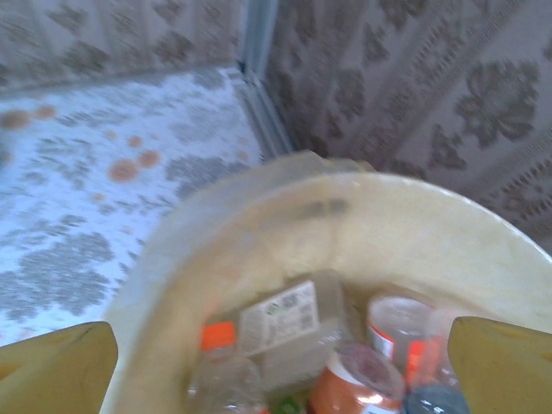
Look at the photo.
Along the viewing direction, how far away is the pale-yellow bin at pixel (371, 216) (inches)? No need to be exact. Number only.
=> 9
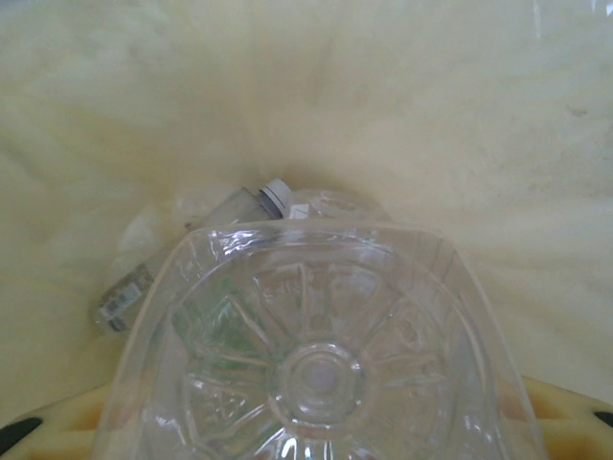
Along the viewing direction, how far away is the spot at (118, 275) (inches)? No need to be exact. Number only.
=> 11
